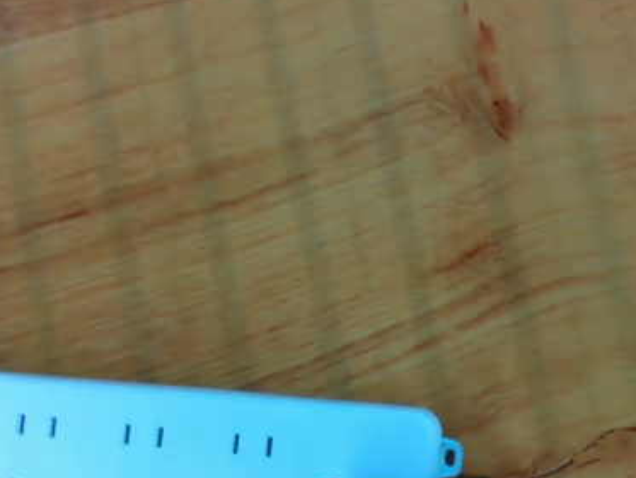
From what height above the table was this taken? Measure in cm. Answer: 31.7
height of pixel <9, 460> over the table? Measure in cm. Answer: 2.9
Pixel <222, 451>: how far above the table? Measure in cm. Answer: 2.9
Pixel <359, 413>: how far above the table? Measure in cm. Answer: 2.5
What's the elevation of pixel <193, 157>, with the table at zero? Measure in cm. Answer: 0.0
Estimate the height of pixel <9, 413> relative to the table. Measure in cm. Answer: 2.9
